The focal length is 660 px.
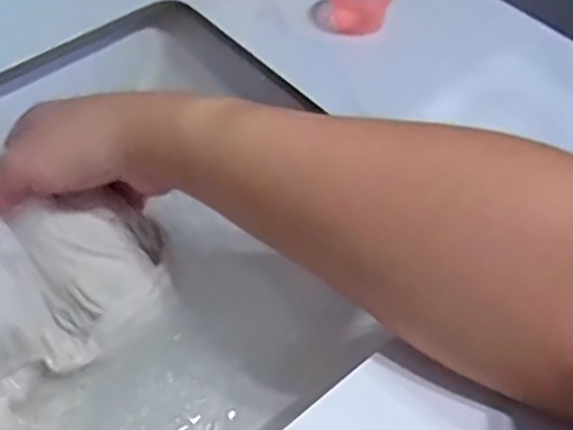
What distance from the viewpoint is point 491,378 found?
0.288 meters

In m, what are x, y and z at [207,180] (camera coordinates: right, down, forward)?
(-0.040, -0.017, 0.338)

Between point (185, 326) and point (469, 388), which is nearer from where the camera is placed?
point (469, 388)

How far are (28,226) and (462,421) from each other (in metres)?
0.261

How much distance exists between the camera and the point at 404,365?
31.4 cm

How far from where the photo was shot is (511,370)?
0.278 metres

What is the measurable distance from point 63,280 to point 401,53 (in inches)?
10.40

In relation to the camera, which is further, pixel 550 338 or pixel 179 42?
pixel 179 42

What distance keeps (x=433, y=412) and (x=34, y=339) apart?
0.763ft

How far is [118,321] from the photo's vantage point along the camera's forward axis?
40.0cm

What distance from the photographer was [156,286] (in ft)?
1.349

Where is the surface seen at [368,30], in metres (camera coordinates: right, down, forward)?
(0.057, -0.128, 0.473)

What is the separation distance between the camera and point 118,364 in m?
0.396

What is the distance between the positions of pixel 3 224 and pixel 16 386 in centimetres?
9.7

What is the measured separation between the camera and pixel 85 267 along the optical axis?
0.396 metres

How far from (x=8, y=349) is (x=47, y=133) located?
0.410 ft

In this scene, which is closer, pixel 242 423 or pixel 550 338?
pixel 550 338

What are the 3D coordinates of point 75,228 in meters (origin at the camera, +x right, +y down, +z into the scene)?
(-0.126, 0.008, 0.394)

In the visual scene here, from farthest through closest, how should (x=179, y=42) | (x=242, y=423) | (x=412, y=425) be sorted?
(x=179, y=42) > (x=242, y=423) > (x=412, y=425)

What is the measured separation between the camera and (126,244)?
0.406 meters

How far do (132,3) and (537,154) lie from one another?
33.8 cm

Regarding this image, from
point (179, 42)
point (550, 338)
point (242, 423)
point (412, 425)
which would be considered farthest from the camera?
point (179, 42)

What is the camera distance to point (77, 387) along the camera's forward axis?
0.390 metres
